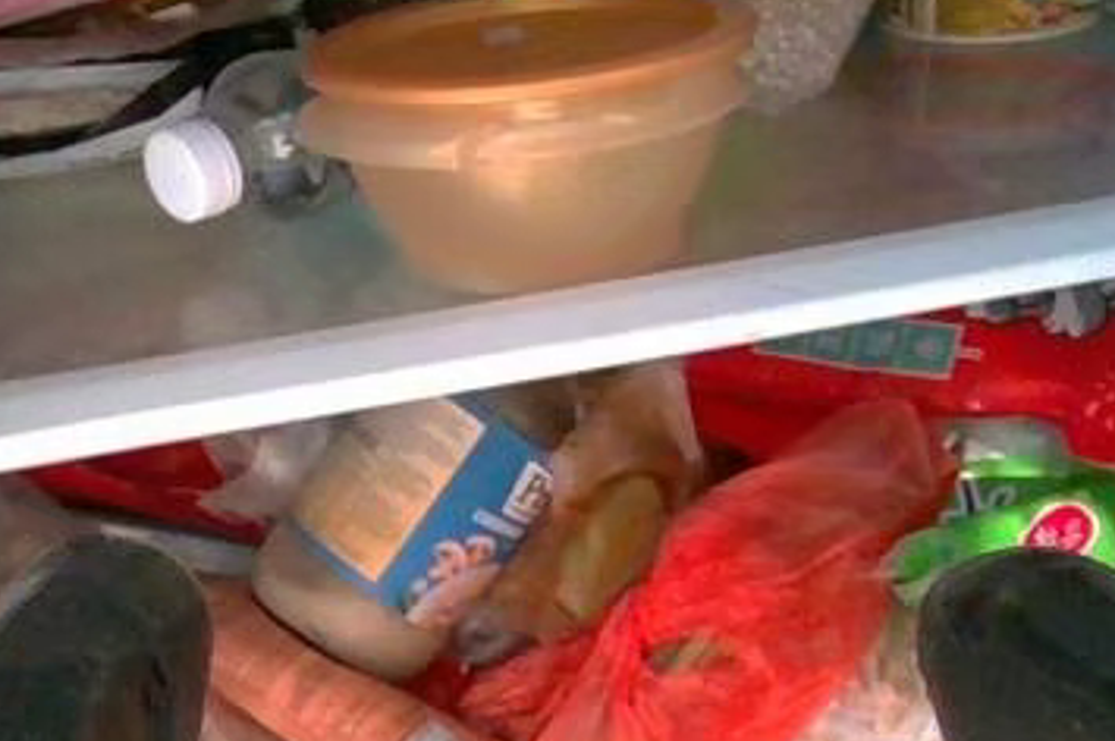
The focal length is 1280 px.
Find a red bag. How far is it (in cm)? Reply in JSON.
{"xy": [730, 635], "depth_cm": 44.7}
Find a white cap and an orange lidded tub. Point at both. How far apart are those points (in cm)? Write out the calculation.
White cap: pixel (212, 164), depth ≈ 38.0 cm
Orange lidded tub: pixel (522, 105), depth ≈ 30.9 cm
Gap across the image ≈ 9.1 cm
Depth gap = 38.0 - 30.9 = 7.1 cm
Total distance = √(gap across the image² + depth gap²) = √(9.1² + 7.1²) = 11.5 cm
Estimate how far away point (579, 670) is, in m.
0.47
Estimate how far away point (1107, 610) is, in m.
0.09
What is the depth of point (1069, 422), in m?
0.42
